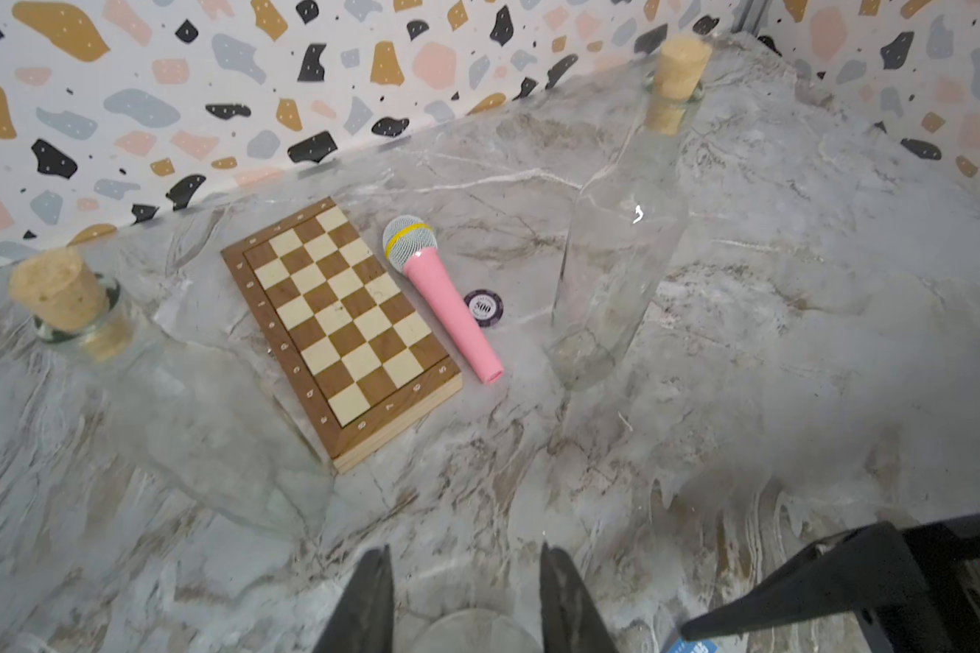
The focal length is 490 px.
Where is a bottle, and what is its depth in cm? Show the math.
Pixel: (632, 207)
Edges: (580, 191), (681, 234)
Span in pixels = sqrt((681 - 580)^2 + (234 - 191)^2) = 110 px
Physical span: about 6.4 cm
Distance = focal length * physical span / span in pixels = 490 * 6.4 / 110 = 28.5 cm
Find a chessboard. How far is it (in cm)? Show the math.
Pixel: (371, 373)
Edges: (280, 362), (403, 293)
Span in pixels = sqrt((403 - 280)^2 + (362 - 293)^2) = 141 px
Physical span: about 11.7 cm
Distance = focal length * physical span / span in pixels = 490 * 11.7 / 141 = 40.7 cm
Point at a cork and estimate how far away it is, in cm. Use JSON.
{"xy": [686, 54], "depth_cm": 22.1}
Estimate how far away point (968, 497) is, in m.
0.382
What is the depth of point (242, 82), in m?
0.513
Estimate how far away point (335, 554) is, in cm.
36.4
